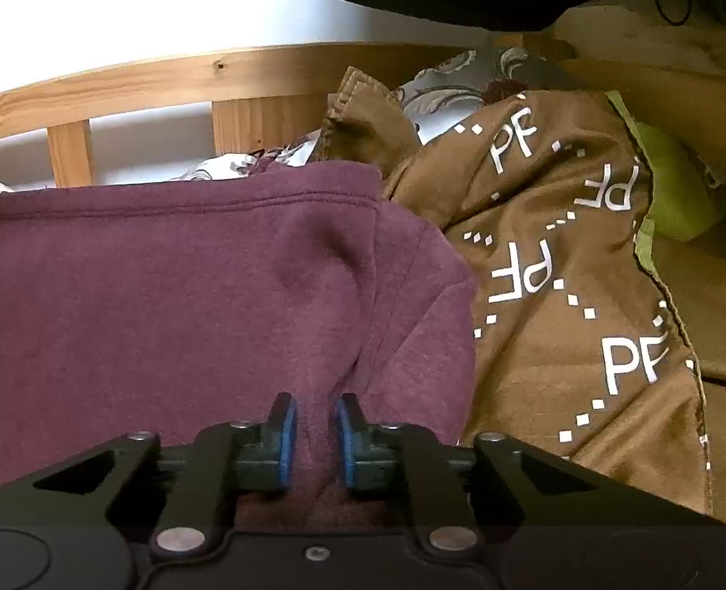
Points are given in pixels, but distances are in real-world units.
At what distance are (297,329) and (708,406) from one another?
0.553ft

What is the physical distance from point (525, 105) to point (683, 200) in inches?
4.49

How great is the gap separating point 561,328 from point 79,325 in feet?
0.701

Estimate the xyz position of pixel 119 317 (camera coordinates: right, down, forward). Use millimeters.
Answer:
(-115, 11, 198)

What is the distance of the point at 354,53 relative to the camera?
0.424 metres

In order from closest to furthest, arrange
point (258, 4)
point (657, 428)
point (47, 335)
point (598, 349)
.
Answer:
point (657, 428)
point (598, 349)
point (47, 335)
point (258, 4)

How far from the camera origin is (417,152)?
0.234m

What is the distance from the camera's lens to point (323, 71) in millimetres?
425

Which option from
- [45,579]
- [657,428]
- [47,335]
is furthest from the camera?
[47,335]

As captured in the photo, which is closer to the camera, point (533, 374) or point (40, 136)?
point (533, 374)

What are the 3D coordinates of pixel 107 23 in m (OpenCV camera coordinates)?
(-0.286, -0.316, 0.406)

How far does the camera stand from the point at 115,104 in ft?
1.297

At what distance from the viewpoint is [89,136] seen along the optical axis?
16.20 inches

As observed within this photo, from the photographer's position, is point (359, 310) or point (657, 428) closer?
point (657, 428)

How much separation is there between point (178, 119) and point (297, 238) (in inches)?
12.87

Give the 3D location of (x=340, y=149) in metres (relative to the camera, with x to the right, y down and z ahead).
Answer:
(-0.011, -0.073, 0.225)

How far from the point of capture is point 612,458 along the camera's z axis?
116 millimetres

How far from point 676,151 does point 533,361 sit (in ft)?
0.619

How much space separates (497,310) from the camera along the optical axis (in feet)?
0.638

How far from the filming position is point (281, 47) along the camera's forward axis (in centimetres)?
40.7

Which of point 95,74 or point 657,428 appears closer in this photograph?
point 657,428

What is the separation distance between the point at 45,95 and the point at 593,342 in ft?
1.712

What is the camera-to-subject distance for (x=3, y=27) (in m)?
0.367
